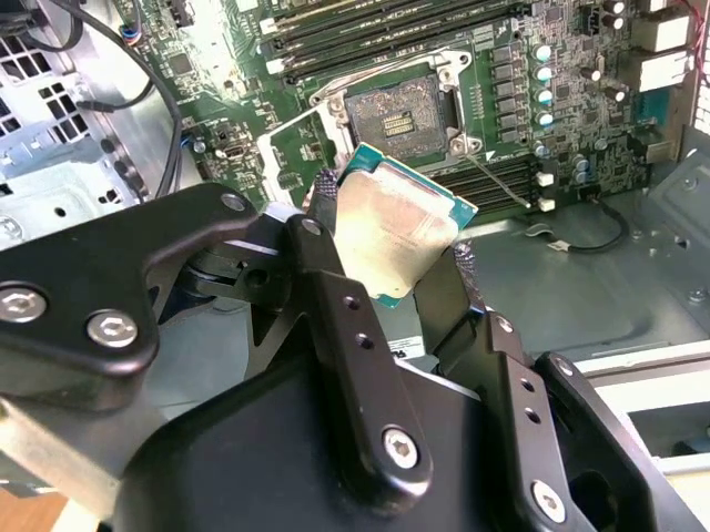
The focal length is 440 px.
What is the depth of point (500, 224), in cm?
32.8
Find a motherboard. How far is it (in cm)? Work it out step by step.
Location: (518, 91)
Opposite edges: (181, 110), (667, 110)
Size in the image = 667 - 181 = 486 px
Actual size ≈ 30.7 cm
Distance from the camera = focal length · actual size / size in the image = 440 · 30.7 / 486 = 27.8 cm
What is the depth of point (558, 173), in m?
0.305
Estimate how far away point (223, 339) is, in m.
0.306
